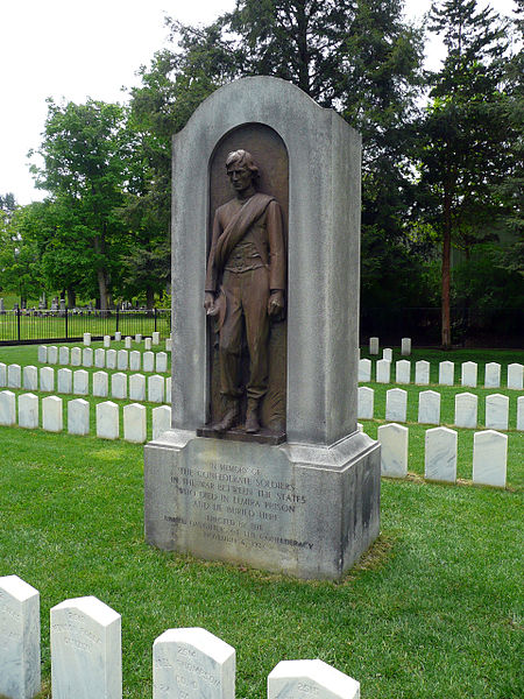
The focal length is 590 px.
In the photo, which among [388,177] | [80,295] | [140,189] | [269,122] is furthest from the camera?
[80,295]

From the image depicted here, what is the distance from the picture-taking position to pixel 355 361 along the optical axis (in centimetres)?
508

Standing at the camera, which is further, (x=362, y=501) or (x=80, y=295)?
(x=80, y=295)

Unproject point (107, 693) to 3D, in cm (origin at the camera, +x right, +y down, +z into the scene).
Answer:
(-65, 144, 246)

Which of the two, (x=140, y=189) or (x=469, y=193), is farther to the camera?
(x=140, y=189)

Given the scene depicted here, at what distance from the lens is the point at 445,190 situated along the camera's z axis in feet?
72.9

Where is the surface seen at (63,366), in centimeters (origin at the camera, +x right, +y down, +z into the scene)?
(-619, 53, 1827)

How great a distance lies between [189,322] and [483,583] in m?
3.05

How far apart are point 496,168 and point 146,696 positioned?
2256 cm

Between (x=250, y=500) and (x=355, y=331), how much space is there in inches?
66.2

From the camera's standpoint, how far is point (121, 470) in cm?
729

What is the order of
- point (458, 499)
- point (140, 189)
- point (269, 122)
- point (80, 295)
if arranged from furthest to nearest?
point (80, 295)
point (140, 189)
point (458, 499)
point (269, 122)

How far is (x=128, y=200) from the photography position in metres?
24.1

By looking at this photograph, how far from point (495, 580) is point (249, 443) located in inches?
81.5

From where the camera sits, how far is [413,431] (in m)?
9.59

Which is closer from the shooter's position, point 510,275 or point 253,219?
point 253,219

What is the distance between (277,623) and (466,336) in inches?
942

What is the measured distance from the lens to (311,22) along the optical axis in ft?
68.6

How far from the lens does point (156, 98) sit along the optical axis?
2042 centimetres

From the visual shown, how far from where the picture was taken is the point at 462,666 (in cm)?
327

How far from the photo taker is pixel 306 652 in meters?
3.38

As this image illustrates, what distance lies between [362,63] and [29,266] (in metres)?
35.5

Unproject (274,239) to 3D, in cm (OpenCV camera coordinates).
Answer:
(9, -85, 450)
